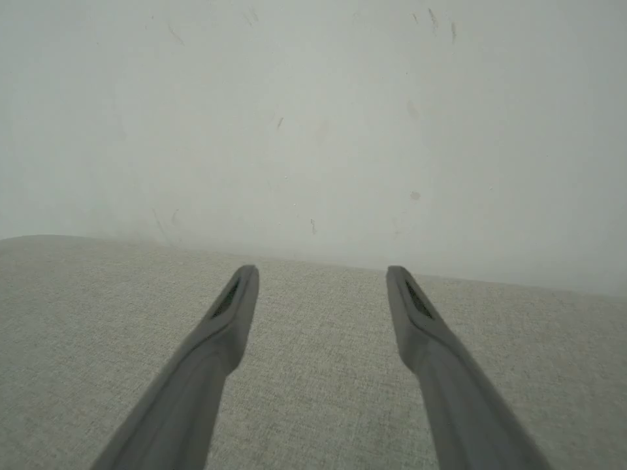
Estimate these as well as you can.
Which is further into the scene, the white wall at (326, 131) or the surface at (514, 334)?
The white wall at (326, 131)

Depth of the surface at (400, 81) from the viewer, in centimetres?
~31.1 centimeters

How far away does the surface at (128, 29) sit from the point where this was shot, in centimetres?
~38.9 centimeters

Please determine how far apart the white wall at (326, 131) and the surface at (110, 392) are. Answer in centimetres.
~30.1 centimeters

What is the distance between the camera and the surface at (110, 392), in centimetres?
~18.1 centimeters

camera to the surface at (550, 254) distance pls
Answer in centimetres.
~33.2 centimeters

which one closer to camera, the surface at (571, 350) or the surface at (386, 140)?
The surface at (571, 350)

